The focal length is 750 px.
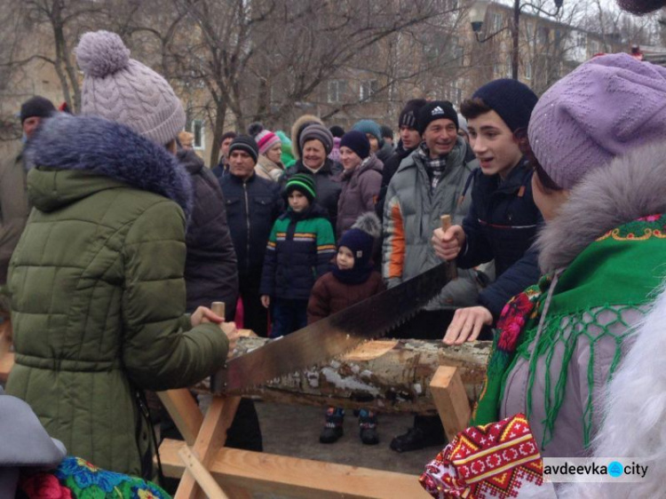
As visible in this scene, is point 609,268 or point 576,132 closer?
point 609,268

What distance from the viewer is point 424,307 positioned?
13.8 ft

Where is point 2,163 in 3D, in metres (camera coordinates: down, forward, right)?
(-0.62, 5.37, -2.38)

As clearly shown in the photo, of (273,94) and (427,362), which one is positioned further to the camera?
(273,94)

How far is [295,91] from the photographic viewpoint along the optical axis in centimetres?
1485

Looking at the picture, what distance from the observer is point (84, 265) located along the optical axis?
243 centimetres

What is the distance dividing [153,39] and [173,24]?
1618 mm

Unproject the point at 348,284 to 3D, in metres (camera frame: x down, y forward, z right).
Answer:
(0.26, 5.53, 0.12)

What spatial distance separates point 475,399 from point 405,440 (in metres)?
2.58

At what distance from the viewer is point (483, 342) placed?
3.01 m

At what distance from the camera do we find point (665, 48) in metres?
14.9

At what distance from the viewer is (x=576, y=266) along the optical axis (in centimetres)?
149

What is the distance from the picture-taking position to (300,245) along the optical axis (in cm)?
597

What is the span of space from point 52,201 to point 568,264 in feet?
5.72

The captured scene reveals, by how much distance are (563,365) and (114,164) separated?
5.52 feet

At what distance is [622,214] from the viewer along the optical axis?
1.48 m

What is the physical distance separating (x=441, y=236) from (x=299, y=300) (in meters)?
2.63

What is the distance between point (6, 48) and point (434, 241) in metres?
18.0

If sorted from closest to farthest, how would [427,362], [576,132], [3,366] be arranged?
[576,132]
[427,362]
[3,366]

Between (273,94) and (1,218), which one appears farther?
(273,94)

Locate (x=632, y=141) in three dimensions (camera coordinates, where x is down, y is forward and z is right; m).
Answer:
(-0.24, 1.65, 0.66)

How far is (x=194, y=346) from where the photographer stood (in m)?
2.70

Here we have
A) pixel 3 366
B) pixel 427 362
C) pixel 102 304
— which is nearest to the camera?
pixel 102 304
